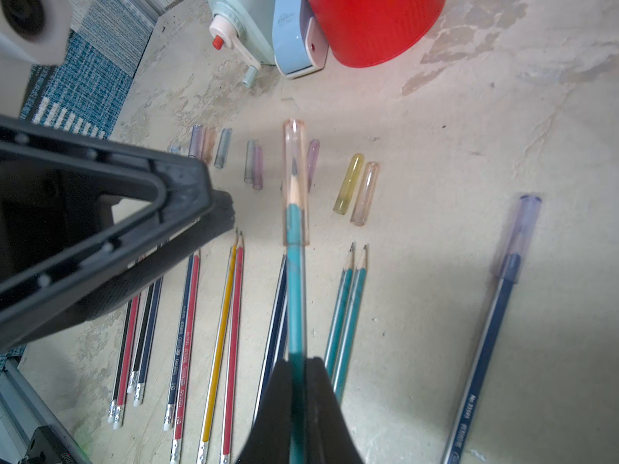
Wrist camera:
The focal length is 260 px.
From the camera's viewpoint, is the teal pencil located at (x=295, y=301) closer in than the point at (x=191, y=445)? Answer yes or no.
yes
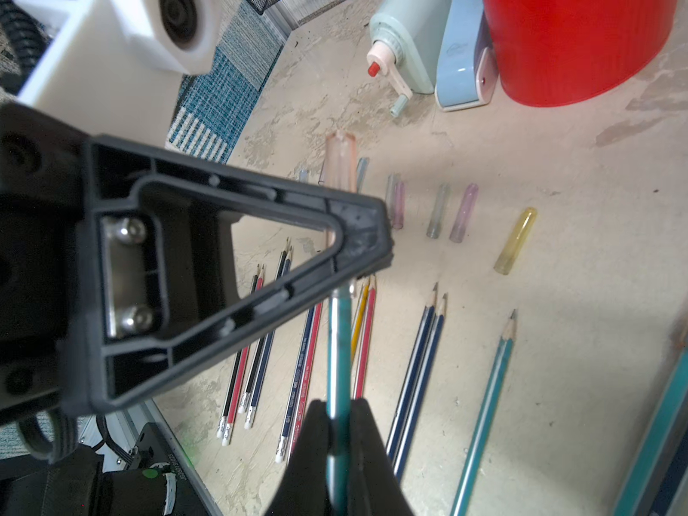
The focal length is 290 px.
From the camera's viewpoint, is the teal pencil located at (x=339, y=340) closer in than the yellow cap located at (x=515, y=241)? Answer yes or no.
yes
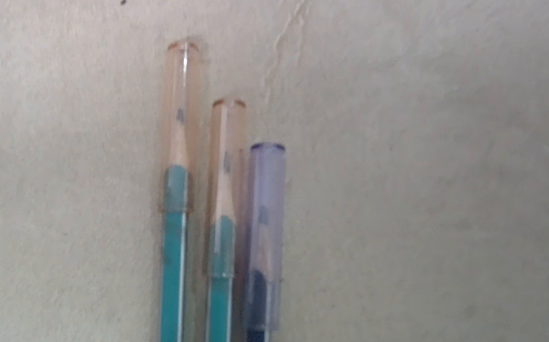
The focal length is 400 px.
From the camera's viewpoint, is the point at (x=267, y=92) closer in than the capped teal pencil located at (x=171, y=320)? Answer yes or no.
no
